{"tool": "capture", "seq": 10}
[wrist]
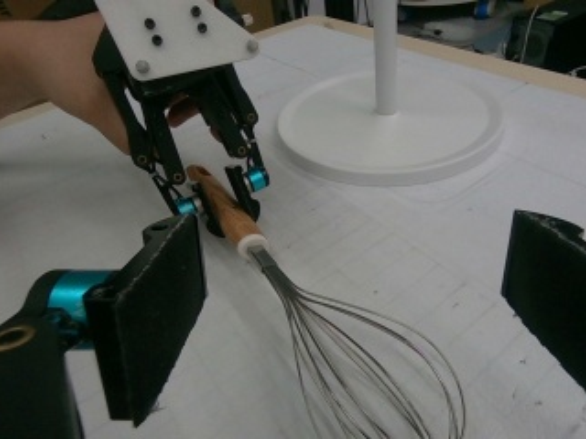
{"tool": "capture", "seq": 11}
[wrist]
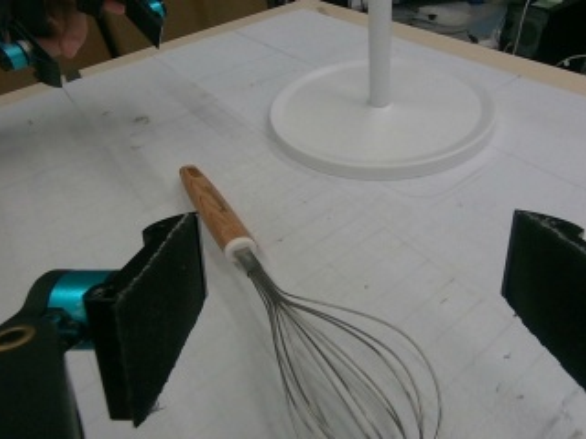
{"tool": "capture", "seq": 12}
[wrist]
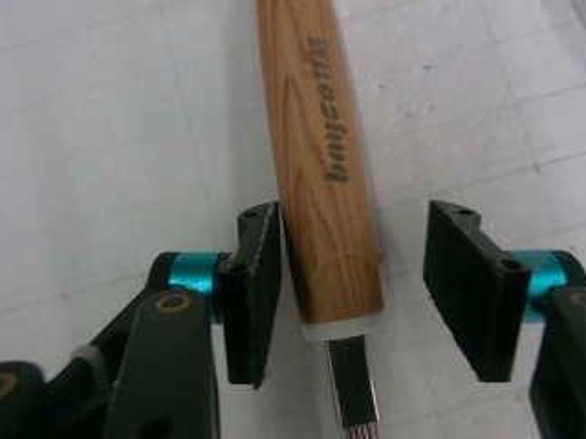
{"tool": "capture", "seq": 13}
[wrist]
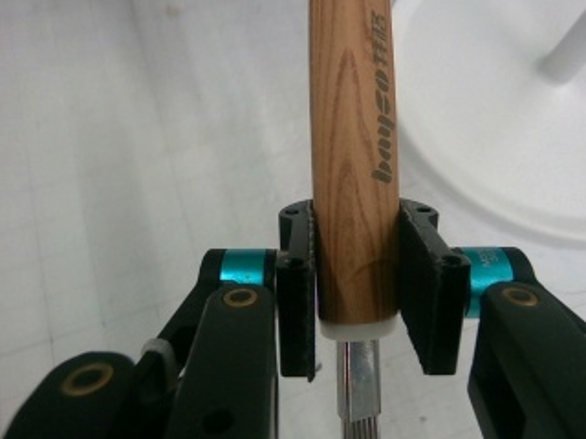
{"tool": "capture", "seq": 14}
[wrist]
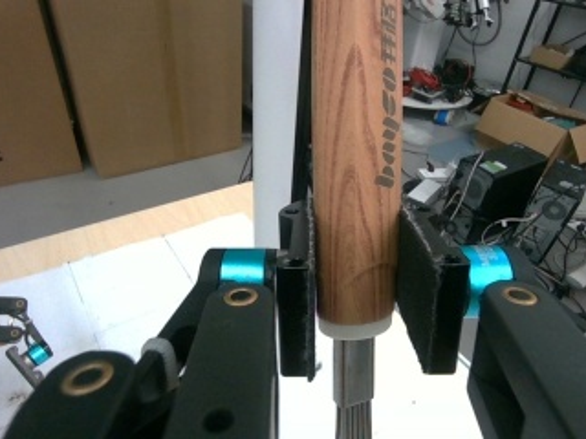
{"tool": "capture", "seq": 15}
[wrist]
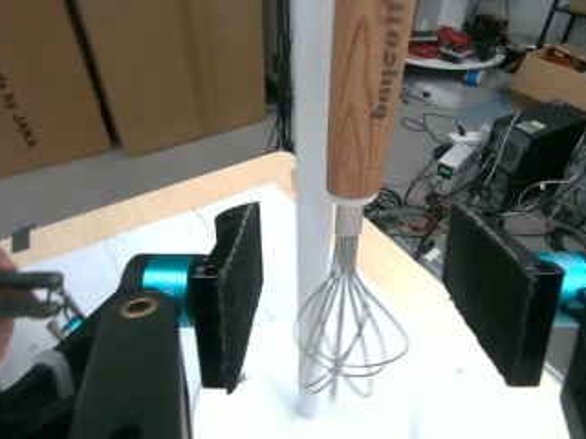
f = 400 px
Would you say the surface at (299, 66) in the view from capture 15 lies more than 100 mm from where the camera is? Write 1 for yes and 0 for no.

1

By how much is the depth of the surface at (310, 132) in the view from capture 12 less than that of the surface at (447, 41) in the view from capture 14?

3102 mm

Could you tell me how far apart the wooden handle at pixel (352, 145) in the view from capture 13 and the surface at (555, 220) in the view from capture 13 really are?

~159 mm

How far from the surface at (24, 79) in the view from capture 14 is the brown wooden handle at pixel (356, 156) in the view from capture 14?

~1874 mm

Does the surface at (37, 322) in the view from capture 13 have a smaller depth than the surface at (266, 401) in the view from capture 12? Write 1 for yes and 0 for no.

0

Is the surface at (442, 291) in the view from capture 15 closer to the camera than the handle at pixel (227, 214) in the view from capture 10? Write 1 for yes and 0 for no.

0

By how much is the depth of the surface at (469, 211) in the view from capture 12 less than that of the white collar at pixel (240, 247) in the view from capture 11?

155 mm

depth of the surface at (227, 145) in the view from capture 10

~259 mm

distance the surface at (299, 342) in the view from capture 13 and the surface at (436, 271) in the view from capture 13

~31 mm

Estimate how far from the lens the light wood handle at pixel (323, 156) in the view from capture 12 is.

~92 mm

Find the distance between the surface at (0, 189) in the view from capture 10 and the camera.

~384 mm

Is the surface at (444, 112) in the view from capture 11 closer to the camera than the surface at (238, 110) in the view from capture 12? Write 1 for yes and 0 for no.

0

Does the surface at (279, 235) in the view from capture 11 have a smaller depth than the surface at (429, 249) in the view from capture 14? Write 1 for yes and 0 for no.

0

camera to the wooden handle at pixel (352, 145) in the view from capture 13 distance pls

~89 mm

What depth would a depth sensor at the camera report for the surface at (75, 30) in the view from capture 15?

~1611 mm

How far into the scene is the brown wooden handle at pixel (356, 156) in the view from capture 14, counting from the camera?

~90 mm

